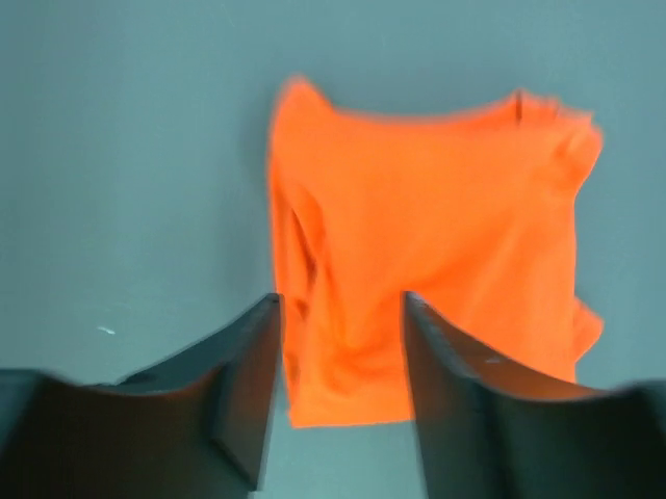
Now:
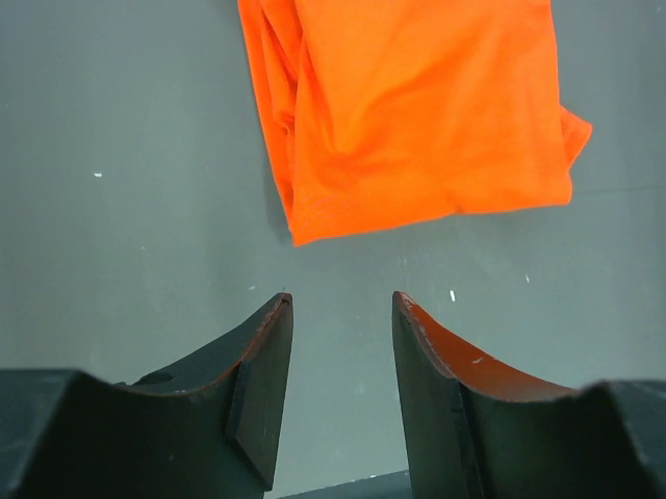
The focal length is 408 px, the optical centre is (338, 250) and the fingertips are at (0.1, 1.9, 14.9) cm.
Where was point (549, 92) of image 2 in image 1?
[564, 290]
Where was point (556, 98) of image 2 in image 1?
[570, 296]
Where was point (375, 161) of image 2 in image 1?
[382, 361]
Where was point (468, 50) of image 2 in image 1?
[488, 249]
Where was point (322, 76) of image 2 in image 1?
[339, 274]
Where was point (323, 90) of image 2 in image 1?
[339, 288]
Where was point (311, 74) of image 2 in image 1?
[330, 271]
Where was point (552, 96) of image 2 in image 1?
[566, 294]
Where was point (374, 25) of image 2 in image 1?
[396, 230]
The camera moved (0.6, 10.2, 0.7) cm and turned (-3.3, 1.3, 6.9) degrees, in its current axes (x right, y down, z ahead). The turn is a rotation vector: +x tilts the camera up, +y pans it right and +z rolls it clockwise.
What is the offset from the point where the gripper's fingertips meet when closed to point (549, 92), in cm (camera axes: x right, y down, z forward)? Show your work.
In image 1: (564, 290)
Lens distortion: small
With the camera's turn undone = (564, 290) rotated by (3.3, -1.3, -6.9) degrees = (553, 240)
Parallax in y = 240 − 92 = 148 px
Pixels from centre = 240 − 250 = -10 px
Depth = (focal length × move down − pixels from centre × move ahead) ÷ parallax = (408 × 10.2 − (-10) × 0.7) ÷ 148 = (4161.6 − (-7)) ÷ 148 = 4168.6 ÷ 148 = 28.2 cm
Right of the camera ≈ 14.8 cm
Down from the camera ≈ -11.1 cm
Offset = (right, down, depth) − fingertips = (14.8, -11.1, 28.2) − (0.1, 1.9, 14.9) = (14.7, -13.0, 13.3) cm
Would the fingertips close on that exact spot? no
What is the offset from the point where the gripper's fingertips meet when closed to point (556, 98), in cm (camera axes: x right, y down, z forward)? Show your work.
In image 1: (570, 296)
Lens distortion: small
With the camera's turn undone = (570, 296) rotated by (3.3, -1.3, -6.9) degrees = (560, 245)
Parallax in y = 245 − 98 = 147 px
Pixels from centre = 245 − 250 = -5 px
Depth = (focal length × move down − pixels from centre × move ahead) ÷ parallax = (408 × 10.2 − (-5) × 0.7) ÷ 147 = (4161.6 − (-3.5)) ÷ 147 = 4165.1 ÷ 147 = 28.3 cm
Right of the camera ≈ 15.3 cm
Down from the camera ≈ -10.7 cm
Offset = (right, down, depth) − fingertips = (15.3, -10.7, 28.3) − (0.1, 1.9, 14.9) = (15.2, -12.6, 13.4) cm
Would the fingertips close on that exact spot? no
